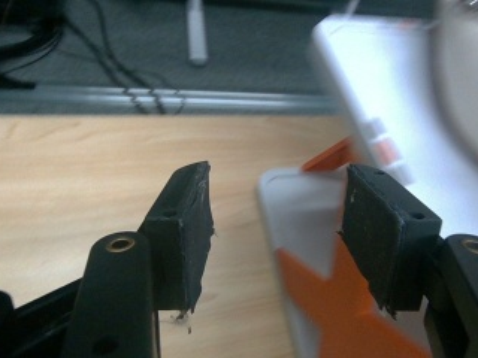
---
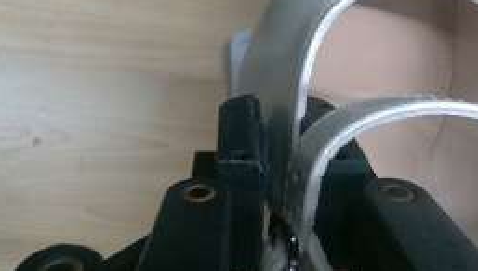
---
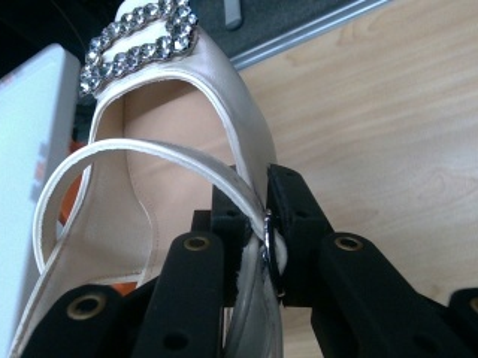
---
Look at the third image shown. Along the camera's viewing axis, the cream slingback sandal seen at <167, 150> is 89 millimetres out.
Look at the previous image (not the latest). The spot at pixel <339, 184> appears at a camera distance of 81 millimetres.
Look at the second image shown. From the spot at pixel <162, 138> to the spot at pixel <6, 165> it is 110 millimetres.
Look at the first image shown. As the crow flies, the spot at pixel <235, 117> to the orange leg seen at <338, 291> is 234 millimetres.
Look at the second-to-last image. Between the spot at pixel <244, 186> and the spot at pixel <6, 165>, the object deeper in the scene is the spot at pixel <6, 165>.
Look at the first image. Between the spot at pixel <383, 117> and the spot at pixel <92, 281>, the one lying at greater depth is the spot at pixel <383, 117>.
